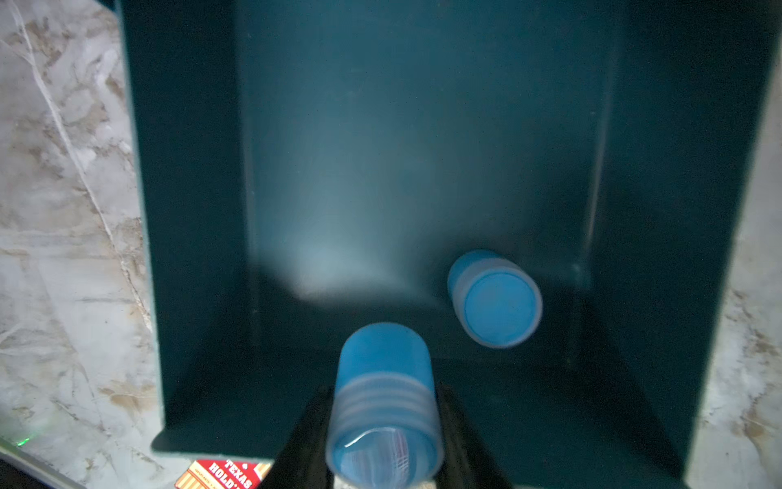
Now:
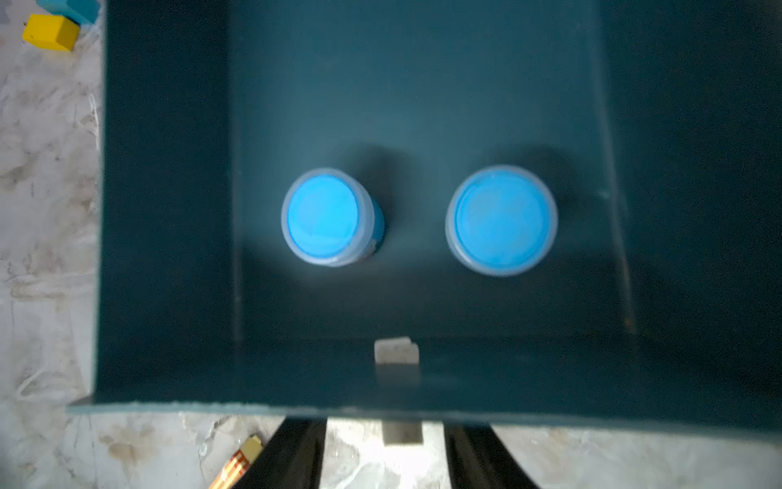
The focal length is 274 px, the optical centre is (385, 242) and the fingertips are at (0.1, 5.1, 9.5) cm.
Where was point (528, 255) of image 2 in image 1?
[516, 335]
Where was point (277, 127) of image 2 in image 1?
[292, 152]
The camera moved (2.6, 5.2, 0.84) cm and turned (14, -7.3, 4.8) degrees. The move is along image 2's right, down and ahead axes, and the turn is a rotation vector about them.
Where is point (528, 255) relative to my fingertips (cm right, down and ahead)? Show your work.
Match in image 1: (516, 335)
Lens distortion: small
With the camera's turn undone = (516, 335) rotated by (-14, 7.3, -4.8) degrees = (595, 414)
Disparity in y = 414 − 255 = 159 px
Pixels from centre = 414 − 242 = 172 px
Depth = (focal length × move down − pixels from centre × move ahead) ÷ disparity = (274 × 5.2 − 172 × 0.84) ÷ 159 = (1424.8 − 144.48) ÷ 159 = 1280.32 ÷ 159 = 8.1 cm
Right of the camera = (x − centre x) × depth ÷ focal length = (528 − 385) × 8.1 ÷ 274 = 4.2 cm
Down from the camera = (y − centre y) × depth ÷ focal length = (255 − 242) × 8.1 ÷ 274 = 0.4 cm
Offset = (right, down, depth) − fingertips = (4.2, 0.4, 8.1) − (0.1, 5.1, 9.5) = (4.1, -4.7, -1.4) cm
If I closed now, would that point be between the fingertips? no
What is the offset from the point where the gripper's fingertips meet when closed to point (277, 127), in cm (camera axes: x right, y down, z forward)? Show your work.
Match in image 1: (292, 152)
Lens distortion: small
With the camera's turn undone = (292, 152) rotated by (-14, 7.3, -4.8) degrees = (329, 230)
Disparity in y = 230 − 127 = 103 px
Pixels from centre = 230 − 242 = -12 px
Depth = (focal length × move down − pixels from centre × move ahead) ÷ disparity = (274 × 5.2 − (-12) × 0.84) ÷ 103 = (1424.8 − (-10.08)) ÷ 103 = 1434.88 ÷ 103 = 13.9 cm
Right of the camera ≈ -5.5 cm
Down from the camera ≈ -5.4 cm
Offset = (right, down, depth) − fingertips = (-5.5, -5.4, 13.9) − (0.1, 5.1, 9.5) = (-5.6, -10.5, 4.4) cm
If I closed now, would that point be between the fingertips? no
